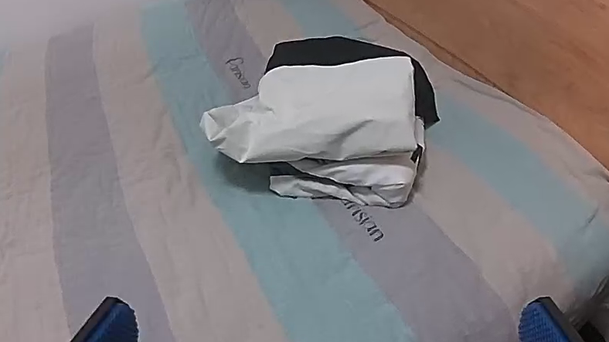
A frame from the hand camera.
[request] Check this for me: is the large white garment near column 343, row 123 narrower than 35 cm? Answer yes or no.
[reply] Yes.
[request] Horizontally in the image, is the large white garment near column 343, row 123 on the left or the right of the striped bed cover near column 47, row 179?
[reply] right
[request] with the large white garment near column 343, row 123 as reference, is the striped bed cover near column 47, row 179 up or down in the image
[reply] down
